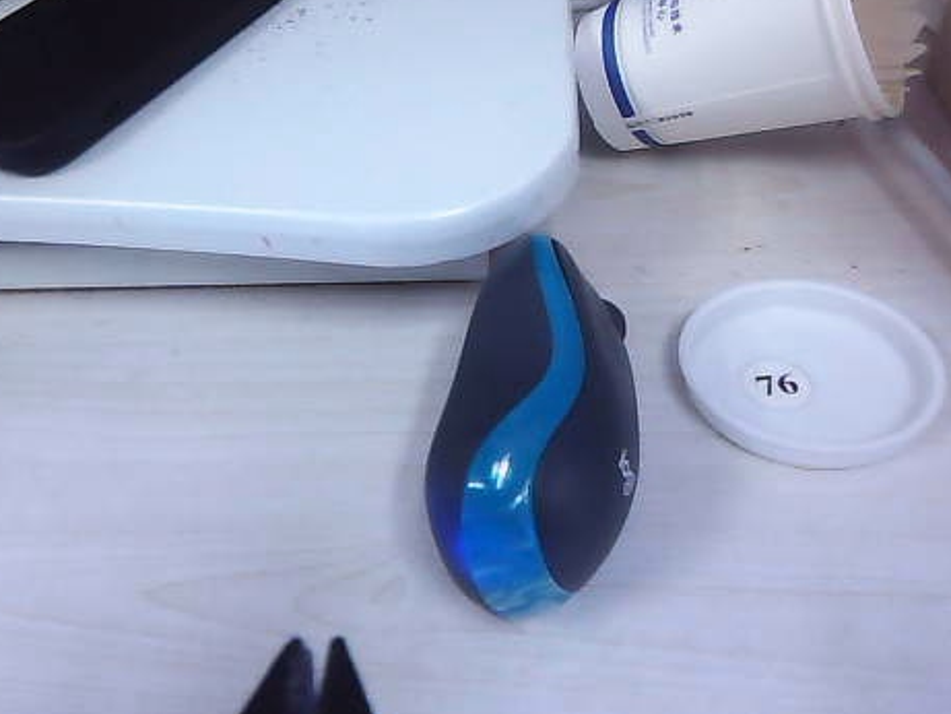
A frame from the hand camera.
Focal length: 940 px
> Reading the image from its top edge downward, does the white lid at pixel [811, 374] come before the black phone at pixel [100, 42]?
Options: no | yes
no
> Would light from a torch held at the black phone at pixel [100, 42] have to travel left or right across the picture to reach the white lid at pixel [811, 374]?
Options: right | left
right
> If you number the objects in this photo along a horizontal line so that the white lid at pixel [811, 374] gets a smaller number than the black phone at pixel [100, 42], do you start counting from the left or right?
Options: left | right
right
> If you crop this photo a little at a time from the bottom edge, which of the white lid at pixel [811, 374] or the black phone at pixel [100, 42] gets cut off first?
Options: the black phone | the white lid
the white lid
